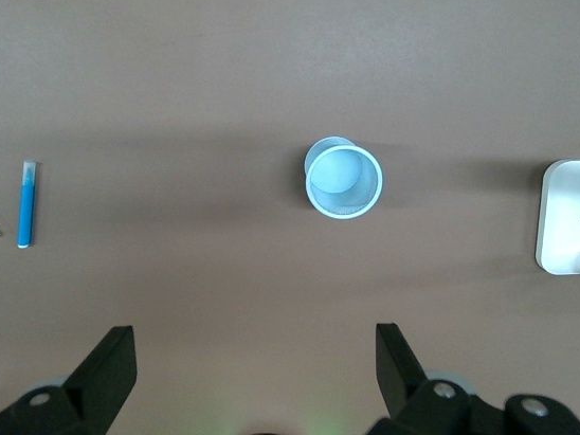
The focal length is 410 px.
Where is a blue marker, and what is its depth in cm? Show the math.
Location: (30, 165)
Opposite edges: (23, 248), (30, 161)
Size in the image = √((30 − 23)² + (248 − 161)²) = 87 px
Physical size ≈ 13.0 cm
Distance from the camera = focal length × physical size / size in the image = 410 × 13.0 / 87 = 61.3 cm
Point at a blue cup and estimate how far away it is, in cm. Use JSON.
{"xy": [345, 181], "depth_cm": 57.8}
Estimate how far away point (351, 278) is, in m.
0.617
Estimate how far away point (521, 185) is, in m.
0.579
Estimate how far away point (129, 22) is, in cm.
53.7
